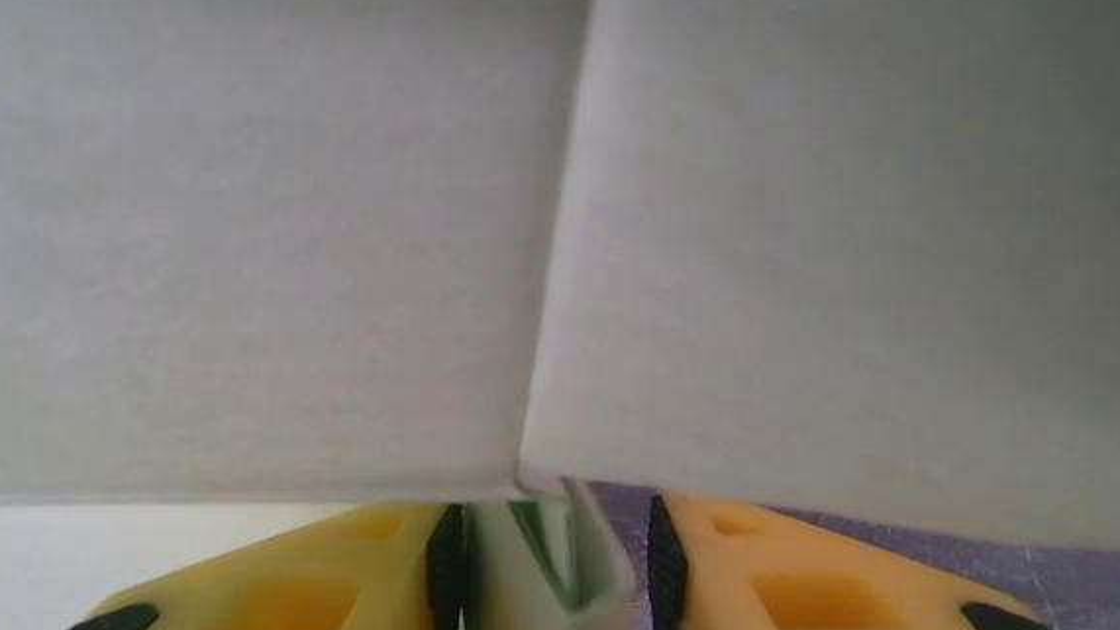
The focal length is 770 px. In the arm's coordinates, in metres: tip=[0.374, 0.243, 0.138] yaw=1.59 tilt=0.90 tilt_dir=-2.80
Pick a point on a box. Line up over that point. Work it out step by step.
Box: at (252, 120)
Where the gripper would land: (556, 519)
Offset right in the image: about 0.001 m
Offset up in the image: about 0.024 m
Image right, in the arm's axes = (cos(yaw), sin(yaw)) = (cos(1.59), sin(1.59)) = (-0.019, 1.000)
Image up, in the arm's axes = (-sin(yaw), cos(yaw)) = (-1.000, -0.019)
Move = offset right * image right + offset up * image up = 0.001 * (-0.019, 1.000) + 0.024 * (-1.000, -0.019) = (-0.024, 0.001) m
Target = tip + move = (0.374, 0.243) + (-0.024, 0.001) = (0.350, 0.244) m
Length of the move = sqrt((-0.024)^2 + 0.001^2) = 0.024 m
Lined up before the move (within 0.02 m)? 0.024 >= 0.02, so no
